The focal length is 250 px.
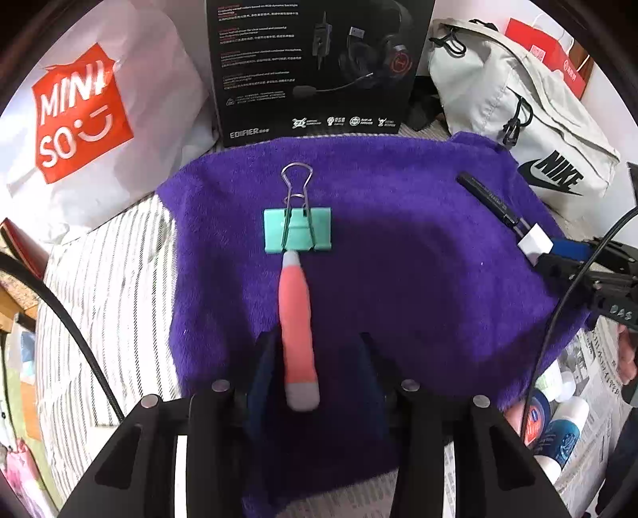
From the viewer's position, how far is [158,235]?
16.3 cm

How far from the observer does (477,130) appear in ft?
0.671

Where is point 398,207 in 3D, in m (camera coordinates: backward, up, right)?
(-0.181, 0.056, 0.066)

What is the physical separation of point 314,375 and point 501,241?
0.200 m

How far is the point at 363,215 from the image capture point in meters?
0.173

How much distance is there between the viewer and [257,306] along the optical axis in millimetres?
135

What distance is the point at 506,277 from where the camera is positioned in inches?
6.17

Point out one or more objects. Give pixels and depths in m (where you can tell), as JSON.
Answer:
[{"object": "black stick", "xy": [486, 197], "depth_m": 0.190}, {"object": "white Nike bag", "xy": [530, 128]}, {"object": "white charger block", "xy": [536, 243]}, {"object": "purple towel", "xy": [398, 279], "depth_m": 0.149}, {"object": "black headset box", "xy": [319, 68], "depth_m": 0.164}, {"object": "green binder clip", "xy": [296, 232], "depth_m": 0.148}]

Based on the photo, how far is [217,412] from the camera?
6.3cm

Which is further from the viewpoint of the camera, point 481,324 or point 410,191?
point 410,191

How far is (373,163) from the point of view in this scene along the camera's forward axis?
186 millimetres

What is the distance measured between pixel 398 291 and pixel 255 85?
0.211 metres

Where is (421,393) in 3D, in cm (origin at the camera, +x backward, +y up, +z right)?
(-7.0, -3.9, 3.6)

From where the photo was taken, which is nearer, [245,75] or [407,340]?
[407,340]

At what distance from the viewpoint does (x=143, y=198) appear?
180 mm

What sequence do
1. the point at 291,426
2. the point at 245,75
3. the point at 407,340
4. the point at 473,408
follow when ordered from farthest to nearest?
1. the point at 245,75
2. the point at 407,340
3. the point at 291,426
4. the point at 473,408

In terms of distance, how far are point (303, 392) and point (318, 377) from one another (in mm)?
16

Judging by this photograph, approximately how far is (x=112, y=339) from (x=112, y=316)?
0.018 metres
